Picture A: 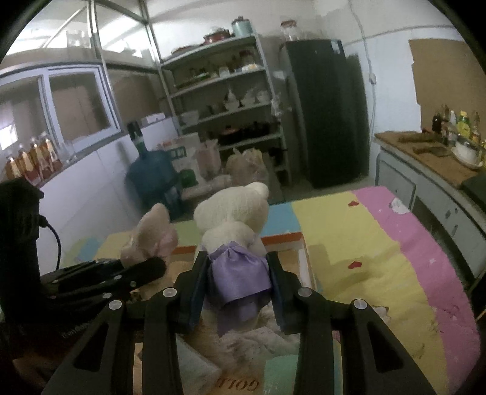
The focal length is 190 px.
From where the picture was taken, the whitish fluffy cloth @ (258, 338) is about 138 mm away.
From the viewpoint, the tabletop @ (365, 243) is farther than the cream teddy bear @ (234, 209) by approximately 95 mm.
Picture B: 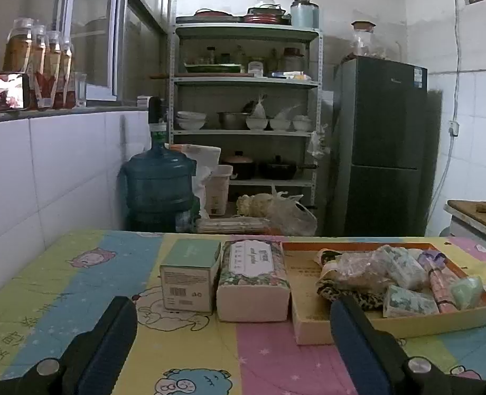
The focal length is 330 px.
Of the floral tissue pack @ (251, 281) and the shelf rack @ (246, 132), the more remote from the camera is the shelf rack.
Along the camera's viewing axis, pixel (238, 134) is 2115 mm out.
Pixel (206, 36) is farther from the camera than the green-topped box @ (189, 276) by 1789 mm.
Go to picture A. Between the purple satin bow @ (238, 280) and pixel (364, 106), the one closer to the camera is the purple satin bow @ (238, 280).
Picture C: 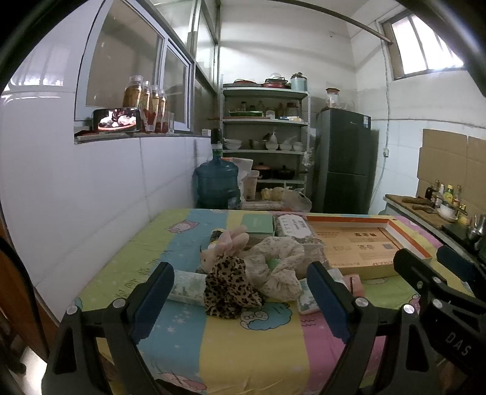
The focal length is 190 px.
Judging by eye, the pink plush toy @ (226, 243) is 289 mm from the camera.
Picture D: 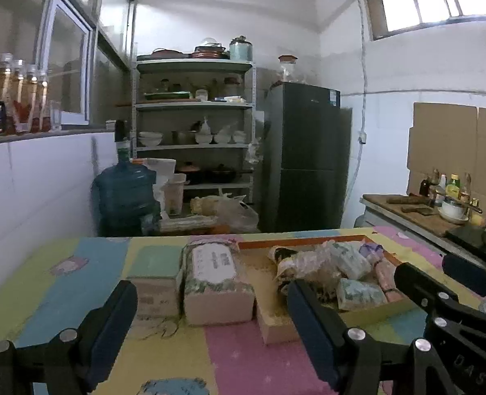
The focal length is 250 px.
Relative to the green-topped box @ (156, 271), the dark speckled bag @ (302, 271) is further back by 52 mm.
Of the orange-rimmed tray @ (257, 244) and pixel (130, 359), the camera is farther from the orange-rimmed tray @ (257, 244).
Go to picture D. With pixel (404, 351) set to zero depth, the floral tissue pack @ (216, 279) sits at 231 mm.
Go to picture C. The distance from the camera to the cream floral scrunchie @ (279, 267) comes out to 243 mm.
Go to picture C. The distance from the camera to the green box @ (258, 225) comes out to 357 mm.
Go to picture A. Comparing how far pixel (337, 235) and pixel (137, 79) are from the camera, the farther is pixel (137, 79).
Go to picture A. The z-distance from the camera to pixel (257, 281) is 90 mm.
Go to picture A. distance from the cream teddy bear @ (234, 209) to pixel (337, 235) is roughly 202 mm
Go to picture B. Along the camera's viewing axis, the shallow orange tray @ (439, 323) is 327 mm out.
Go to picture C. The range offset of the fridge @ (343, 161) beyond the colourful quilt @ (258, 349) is 1604 mm.
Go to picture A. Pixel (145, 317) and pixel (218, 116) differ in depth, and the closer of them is pixel (145, 317).
